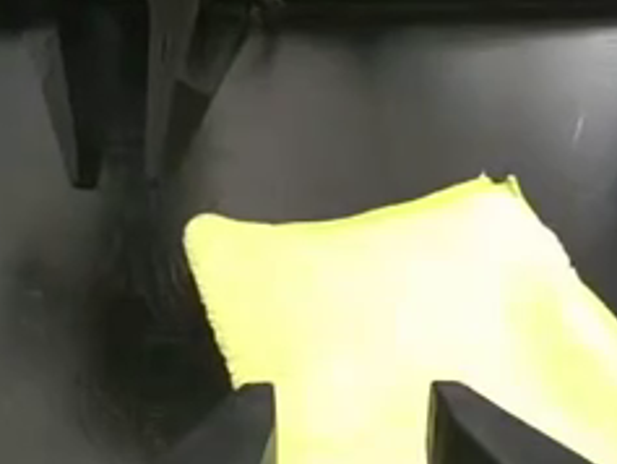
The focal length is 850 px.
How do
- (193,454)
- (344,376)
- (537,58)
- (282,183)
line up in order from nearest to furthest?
(193,454)
(344,376)
(282,183)
(537,58)

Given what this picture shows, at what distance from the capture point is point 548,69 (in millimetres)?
471

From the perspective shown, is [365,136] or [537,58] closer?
[365,136]

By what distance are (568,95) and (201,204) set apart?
21.1 centimetres

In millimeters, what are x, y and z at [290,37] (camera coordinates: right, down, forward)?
(-11, -111, 491)

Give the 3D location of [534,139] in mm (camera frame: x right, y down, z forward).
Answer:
(108, -44, 413)

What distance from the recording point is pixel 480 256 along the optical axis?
0.326 meters

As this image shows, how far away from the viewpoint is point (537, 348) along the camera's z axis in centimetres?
29.0

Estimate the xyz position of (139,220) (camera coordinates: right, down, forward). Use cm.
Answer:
(-7.1, -0.4, 35.0)

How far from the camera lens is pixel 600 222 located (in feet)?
1.181

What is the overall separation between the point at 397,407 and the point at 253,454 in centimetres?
19.5

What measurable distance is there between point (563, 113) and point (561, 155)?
41mm

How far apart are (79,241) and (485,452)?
10.96 inches

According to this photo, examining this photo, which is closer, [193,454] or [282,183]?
[193,454]

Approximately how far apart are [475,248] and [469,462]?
0.248 meters

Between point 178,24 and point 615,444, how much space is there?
19.4 centimetres

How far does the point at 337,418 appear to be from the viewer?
0.266 meters

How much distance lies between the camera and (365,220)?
0.346m

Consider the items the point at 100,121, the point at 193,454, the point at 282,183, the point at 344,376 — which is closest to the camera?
the point at 193,454

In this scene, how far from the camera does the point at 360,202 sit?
36.6 cm

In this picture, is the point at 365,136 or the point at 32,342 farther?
the point at 365,136

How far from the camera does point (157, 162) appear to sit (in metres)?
0.293

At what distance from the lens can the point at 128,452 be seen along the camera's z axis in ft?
0.845
